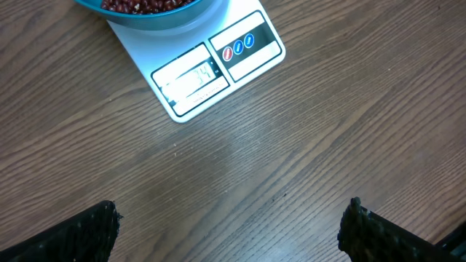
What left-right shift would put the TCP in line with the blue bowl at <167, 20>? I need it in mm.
56 to the left

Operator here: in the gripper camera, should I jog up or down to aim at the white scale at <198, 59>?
up

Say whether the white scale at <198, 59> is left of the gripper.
Yes

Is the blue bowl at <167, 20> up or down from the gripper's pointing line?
up

